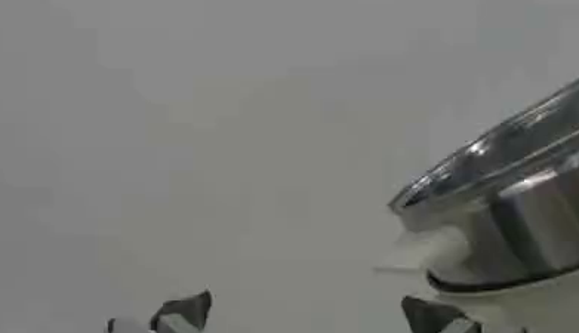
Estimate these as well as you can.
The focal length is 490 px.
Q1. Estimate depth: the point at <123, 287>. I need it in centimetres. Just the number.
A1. 61.0

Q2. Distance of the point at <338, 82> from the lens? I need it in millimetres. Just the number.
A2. 667

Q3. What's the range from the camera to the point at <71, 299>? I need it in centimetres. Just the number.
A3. 60.0

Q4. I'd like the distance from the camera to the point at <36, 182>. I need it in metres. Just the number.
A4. 0.596

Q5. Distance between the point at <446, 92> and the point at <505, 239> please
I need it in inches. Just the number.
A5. 16.7

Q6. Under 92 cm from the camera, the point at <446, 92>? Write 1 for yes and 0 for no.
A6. 1

